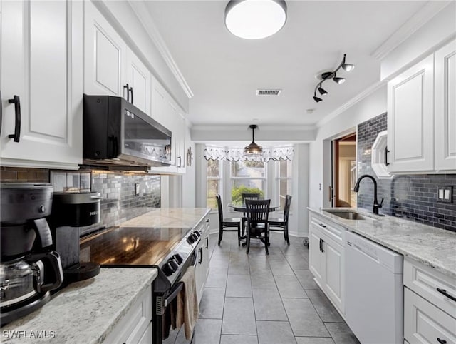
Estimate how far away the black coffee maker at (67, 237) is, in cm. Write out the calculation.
Edges: (74, 191), (74, 282)
Real size ≈ 38.3 cm
Size in pixels = 282 - 191 = 91 px
Focal length ≈ 240 px
Distance from the camera = focal length * real size / size in pixels = 240 * 38.3 / 91 = 101.0 cm
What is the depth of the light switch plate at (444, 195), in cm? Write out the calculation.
Edges: (445, 185), (445, 202)
Real size ≈ 13.6 cm
Size in pixels = 202 - 185 = 17 px
Distance from the camera = focal length * real size / size in pixels = 240 * 13.6 / 17 = 192.0 cm
